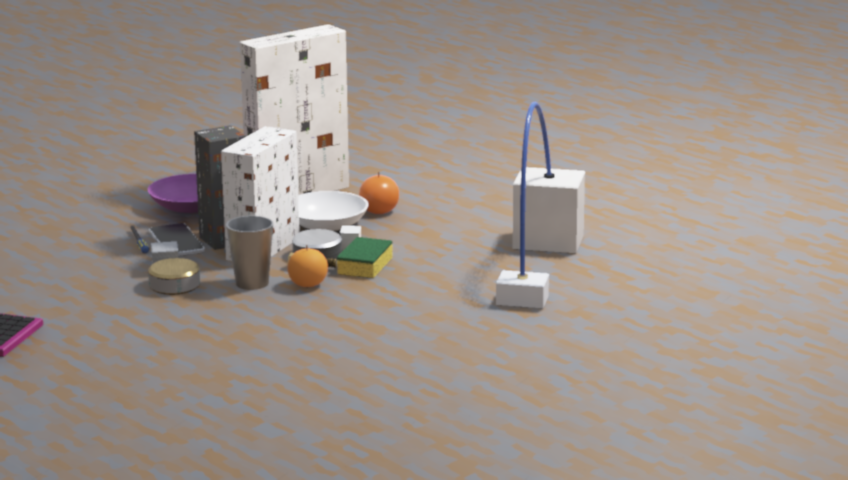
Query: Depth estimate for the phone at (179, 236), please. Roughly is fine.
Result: 3.7 m
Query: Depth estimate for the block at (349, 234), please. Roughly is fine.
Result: 3.6 m
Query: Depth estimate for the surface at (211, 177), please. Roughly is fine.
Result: 3.6 m
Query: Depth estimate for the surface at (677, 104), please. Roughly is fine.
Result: 4.4 m
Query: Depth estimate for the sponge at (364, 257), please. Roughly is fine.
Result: 3.5 m
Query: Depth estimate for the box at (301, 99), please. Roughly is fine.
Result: 3.8 m
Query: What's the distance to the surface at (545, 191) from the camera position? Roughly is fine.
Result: 3.6 m
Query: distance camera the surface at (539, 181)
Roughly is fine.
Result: 3.6 m
